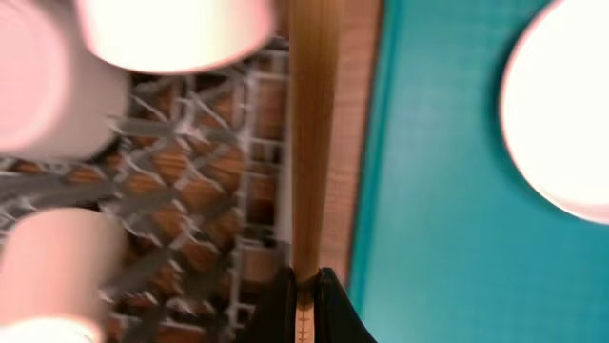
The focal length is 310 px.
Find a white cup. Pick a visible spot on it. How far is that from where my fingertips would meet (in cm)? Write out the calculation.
Where the fingertips would meet: pixel (302, 282), depth: about 9.5 cm
White cup: pixel (153, 36), depth: about 15.6 cm
Ahead = object depth - fingertip depth = 15.6 - 9.5 = 6.1 cm
Right of the fingertips: about -7.6 cm
Down from the fingertips: about -10.3 cm
Straight-line distance = sqrt(ahead^2 + right^2 + down^2) = sqrt(6.1^2 + (-7.6)^2 + (-10.3)^2) = 14.2 cm
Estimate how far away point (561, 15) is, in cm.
23.7
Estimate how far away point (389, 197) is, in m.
0.267
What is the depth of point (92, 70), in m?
0.197
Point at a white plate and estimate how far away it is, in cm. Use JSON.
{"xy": [555, 89], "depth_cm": 24.4}
